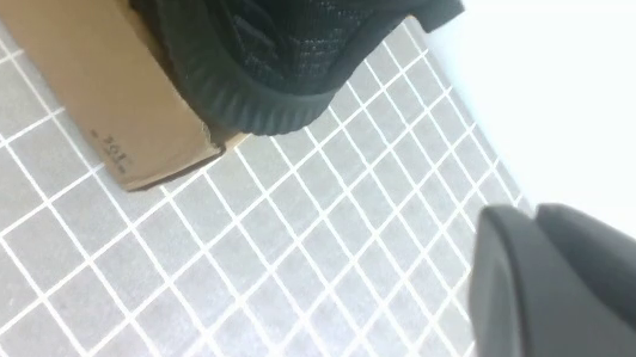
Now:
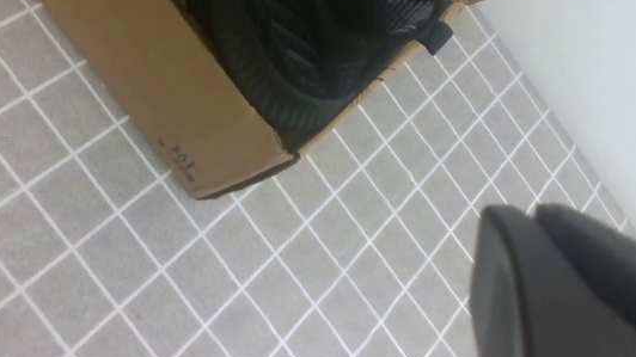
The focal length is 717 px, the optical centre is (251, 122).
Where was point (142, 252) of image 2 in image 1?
[70, 243]
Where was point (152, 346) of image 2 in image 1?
[75, 336]
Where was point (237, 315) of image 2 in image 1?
[163, 308]
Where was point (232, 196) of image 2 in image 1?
[162, 190]
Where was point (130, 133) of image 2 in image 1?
[65, 124]
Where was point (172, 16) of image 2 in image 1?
[109, 9]
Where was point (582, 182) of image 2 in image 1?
[503, 194]
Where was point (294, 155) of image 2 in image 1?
[221, 149]
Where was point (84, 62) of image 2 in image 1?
[20, 52]
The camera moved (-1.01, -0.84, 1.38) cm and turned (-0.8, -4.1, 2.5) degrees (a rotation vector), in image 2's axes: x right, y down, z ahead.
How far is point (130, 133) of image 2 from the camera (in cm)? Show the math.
Same point in image 1: (65, 124)
Lens distortion: small
Corrected for the turn = (65, 124) rotated by (0.8, 4.1, -2.5) degrees = (119, 121)
Parallax in y = 121 - 133 = -12 px
Pixels from centre = 121 - 122 = -1 px
Depth = (focal length * move down - pixels from centre * move ahead) / parallax = (717 * (-0.84) - (-1) * 1.38) / (-12) = (-602.28 - (-1.38)) / (-12) = -600.9 / (-12) = 50.1 cm
